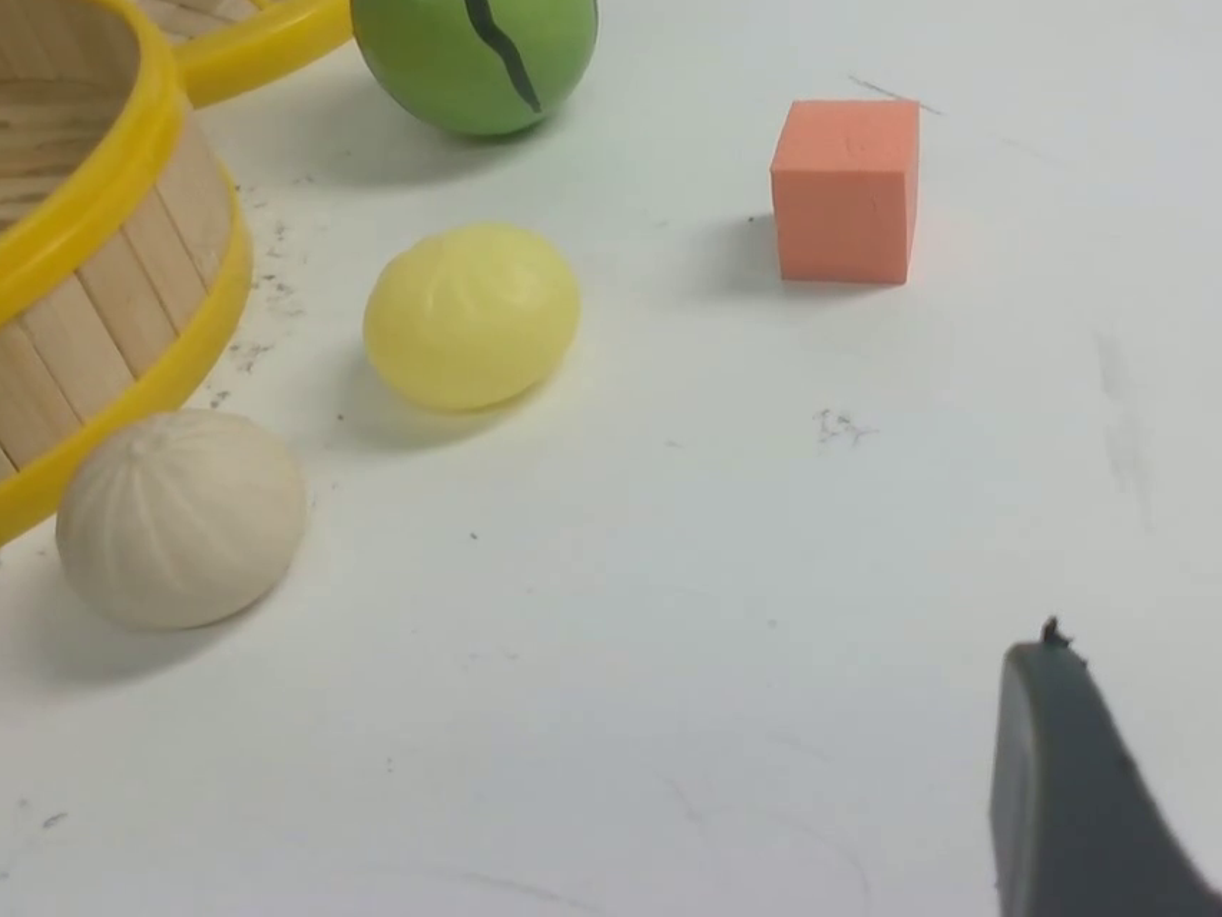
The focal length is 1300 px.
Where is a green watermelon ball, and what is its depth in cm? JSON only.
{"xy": [476, 9], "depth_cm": 36.7}
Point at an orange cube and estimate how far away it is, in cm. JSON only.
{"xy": [845, 159], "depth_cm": 31.7}
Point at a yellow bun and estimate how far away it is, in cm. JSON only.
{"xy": [476, 298], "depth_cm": 30.5}
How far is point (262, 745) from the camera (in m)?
0.26
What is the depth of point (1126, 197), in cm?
34.8
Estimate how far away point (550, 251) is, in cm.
32.4
